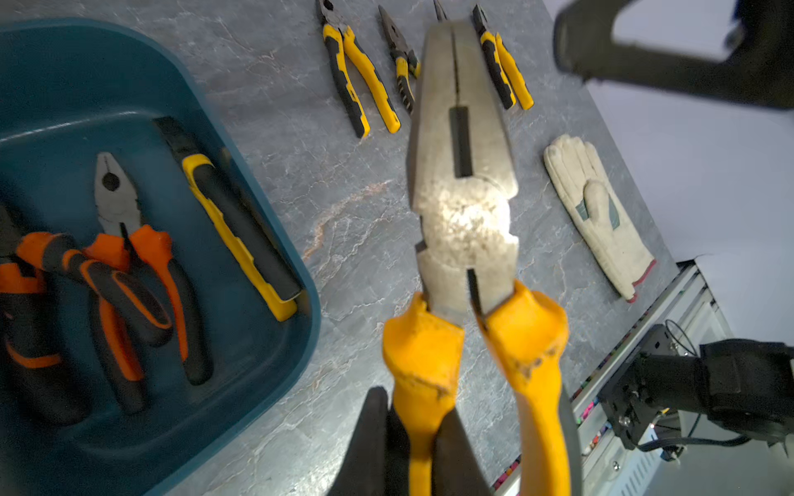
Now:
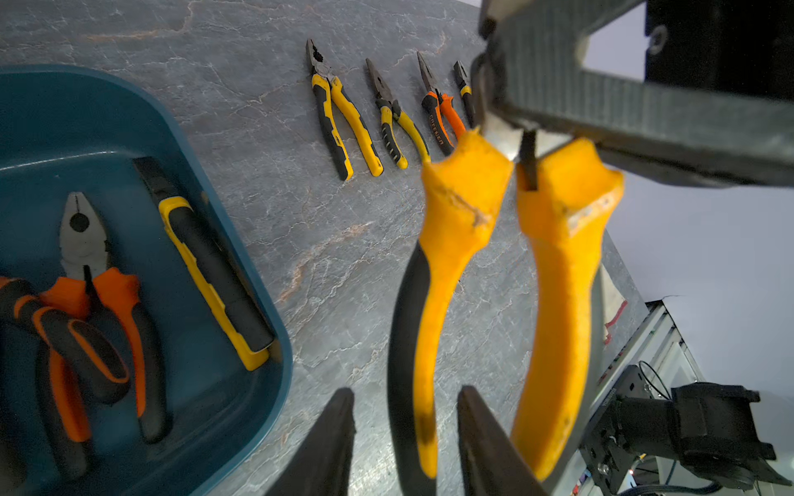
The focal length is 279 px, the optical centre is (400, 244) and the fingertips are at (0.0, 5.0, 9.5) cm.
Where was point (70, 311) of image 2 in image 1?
[113, 264]
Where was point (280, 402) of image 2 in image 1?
[309, 352]
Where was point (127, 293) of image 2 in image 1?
[162, 249]
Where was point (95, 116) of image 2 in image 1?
[114, 74]
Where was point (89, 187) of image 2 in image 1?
[116, 147]
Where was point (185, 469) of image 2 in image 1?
[228, 407]
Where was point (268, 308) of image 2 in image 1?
[295, 260]
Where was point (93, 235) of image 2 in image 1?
[125, 194]
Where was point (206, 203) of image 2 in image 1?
[228, 159]
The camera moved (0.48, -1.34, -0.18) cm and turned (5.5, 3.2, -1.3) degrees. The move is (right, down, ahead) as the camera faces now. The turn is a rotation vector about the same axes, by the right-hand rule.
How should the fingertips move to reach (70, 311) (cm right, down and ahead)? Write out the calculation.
Match in image 1: (113, 264)
Lens distortion: small, but non-square pixels can throw off triangulation
Estimated depth ≈ 16.9 cm
Right of the camera ≈ -20.0 cm
Down from the camera ≈ 3.8 cm
Offset = (right, down, depth) - fingertips = (-20.0, 3.8, 16.9) - (0.0, 5.0, 9.5) = (-20.0, -1.2, 7.4) cm
Is that point where the fingertips would close? no
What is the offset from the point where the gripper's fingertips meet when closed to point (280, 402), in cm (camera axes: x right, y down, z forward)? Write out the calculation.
Match in image 1: (309, 352)
Lens distortion: small, but non-square pixels can throw off triangulation
Estimated depth ≈ 16.5 cm
Right of the camera ≈ -7.1 cm
Down from the camera ≈ 8.8 cm
Offset = (right, down, depth) - fingertips = (-7.1, 8.8, 16.5) - (0.0, 5.0, 9.5) = (-7.1, 3.8, 7.0) cm
Is that point where the fingertips would close? no
